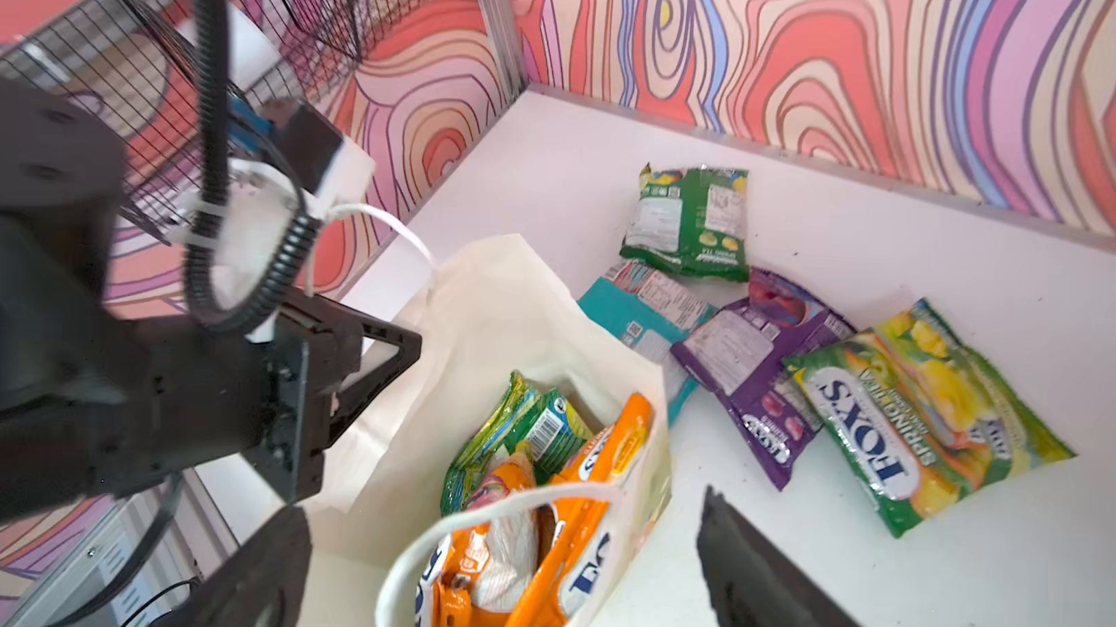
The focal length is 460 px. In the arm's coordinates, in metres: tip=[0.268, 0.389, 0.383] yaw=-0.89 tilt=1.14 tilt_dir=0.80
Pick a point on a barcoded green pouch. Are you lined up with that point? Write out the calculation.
Barcoded green pouch: at (542, 428)
Spot straight below the gripper: (592, 606)
Gap right in the image ~ -0.031 m
Gap up in the image ~ 0.108 m
Image right, in the arm's axes = (cos(yaw), sin(yaw)) = (cos(-0.89), sin(-0.89)) = (0.629, -0.777)
Image up, in the arm's axes = (-sin(yaw), cos(yaw)) = (0.777, 0.629)
Move = gap right * image right + gap up * image up = -0.031 * (0.629, -0.777) + 0.108 * (0.777, 0.629) = (0.064, 0.092) m
Target = tip + move = (0.268, 0.389) + (0.064, 0.092) = (0.332, 0.481) m
Distance to move = sqrt(0.064**2 + 0.092**2) = 0.112 m
Lined up (within 0.02 m)? 0.112 >= 0.02, so no
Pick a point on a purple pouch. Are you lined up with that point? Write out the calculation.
Purple pouch: at (755, 371)
Spot straight below the gripper: (592, 606)
Gap right in the image ~ 0.150 m
Gap up in the image ~ 0.169 m
Image right, in the arm's axes = (cos(yaw), sin(yaw)) = (cos(-0.89), sin(-0.89)) = (0.629, -0.777)
Image up, in the arm's axes = (-sin(yaw), cos(yaw)) = (0.777, 0.629)
Move = gap right * image right + gap up * image up = 0.150 * (0.629, -0.777) + 0.169 * (0.777, 0.629) = (0.226, -0.010) m
Target = tip + move = (0.268, 0.389) + (0.226, -0.010) = (0.494, 0.379) m
Distance to move = sqrt(0.226**2 + (-0.010)**2) = 0.226 m
Lined up (within 0.02 m)? 0.226 >= 0.02, so no
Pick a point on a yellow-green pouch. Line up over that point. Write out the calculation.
Yellow-green pouch: at (918, 421)
Spot straight below the gripper: (592, 606)
Gap right in the image ~ 0.255 m
Gap up in the image ~ 0.120 m
Image right, in the arm's axes = (cos(yaw), sin(yaw)) = (cos(-0.89), sin(-0.89)) = (0.629, -0.777)
Image up, in the arm's axes = (-sin(yaw), cos(yaw)) = (0.777, 0.629)
Move = gap right * image right + gap up * image up = 0.255 * (0.629, -0.777) + 0.120 * (0.777, 0.629) = (0.254, -0.123) m
Target = tip + move = (0.268, 0.389) + (0.254, -0.123) = (0.522, 0.266) m
Distance to move = sqrt(0.254**2 + (-0.123)**2) = 0.282 m
Lined up before the move (within 0.02 m)? 0.282 >= 0.02, so no
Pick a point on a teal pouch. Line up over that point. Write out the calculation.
Teal pouch: at (634, 308)
Spot straight below the gripper: (592, 606)
Gap right in the image ~ 0.057 m
Gap up in the image ~ 0.246 m
Image right, in the arm's axes = (cos(yaw), sin(yaw)) = (cos(-0.89), sin(-0.89)) = (0.629, -0.777)
Image up, in the arm's axes = (-sin(yaw), cos(yaw)) = (0.777, 0.629)
Move = gap right * image right + gap up * image up = 0.057 * (0.629, -0.777) + 0.246 * (0.777, 0.629) = (0.227, 0.110) m
Target = tip + move = (0.268, 0.389) + (0.227, 0.110) = (0.495, 0.499) m
Distance to move = sqrt(0.227**2 + 0.110**2) = 0.252 m
Lined up before the move (within 0.02 m)? 0.252 >= 0.02, so no
